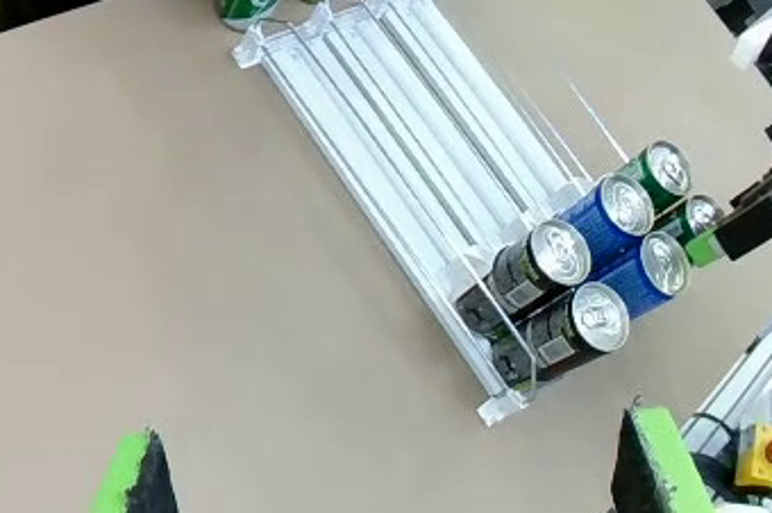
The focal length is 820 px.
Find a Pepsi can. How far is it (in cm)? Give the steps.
Pixel: (614, 212)
Opposite edges: (590, 191), (632, 248)
Span in pixels = √((632 - 590)² + (248 - 191)²) = 71 px
Actual span ≈ 5.3 cm
Depth = focal length × actual span / span in pixels = 820 × 5.3 / 71 = 61.2 cm
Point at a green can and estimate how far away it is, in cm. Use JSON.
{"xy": [664, 171], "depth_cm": 62.8}
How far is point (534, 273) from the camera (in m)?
0.570
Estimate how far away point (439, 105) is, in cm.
75.4
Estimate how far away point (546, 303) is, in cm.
59.4
